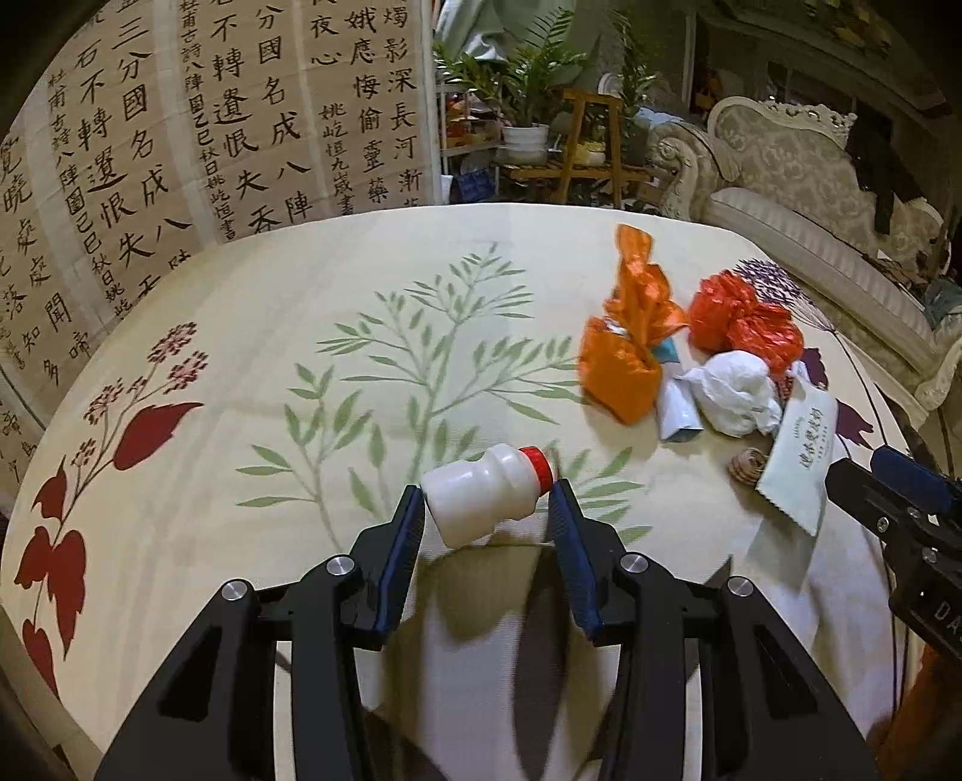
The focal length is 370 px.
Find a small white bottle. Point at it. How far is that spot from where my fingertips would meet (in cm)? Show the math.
Where the fingertips would meet: at (484, 500), depth ≈ 13.1 cm
Small white bottle: at (487, 495), depth ≈ 10.7 cm
Forward = object depth - fingertip depth = 10.7 - 13.1 = -2.4 cm
Right of the fingertips ≈ 0.1 cm
Down from the fingertips ≈ -0.8 cm
Total distance = sqrt(forward^2 + right^2 + down^2) = sqrt((-2.4)^2 + 0.1^2 + (-0.8)^2) = 2.5 cm
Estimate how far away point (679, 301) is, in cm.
24.2
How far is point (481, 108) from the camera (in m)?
1.142
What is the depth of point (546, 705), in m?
0.091
